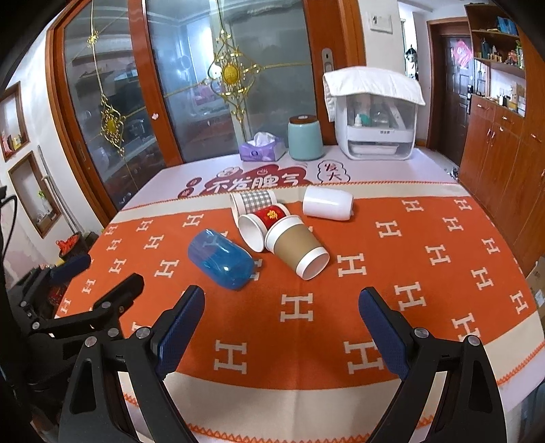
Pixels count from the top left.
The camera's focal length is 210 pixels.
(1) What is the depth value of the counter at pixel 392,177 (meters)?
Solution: 0.523 m
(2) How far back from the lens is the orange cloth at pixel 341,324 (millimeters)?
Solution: 261 mm
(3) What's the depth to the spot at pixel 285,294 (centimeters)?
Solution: 31.1 cm
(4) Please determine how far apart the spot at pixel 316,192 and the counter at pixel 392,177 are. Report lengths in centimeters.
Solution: 28.8 cm
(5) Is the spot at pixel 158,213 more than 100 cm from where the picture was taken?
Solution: No
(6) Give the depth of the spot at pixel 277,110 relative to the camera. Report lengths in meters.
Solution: 0.718 m
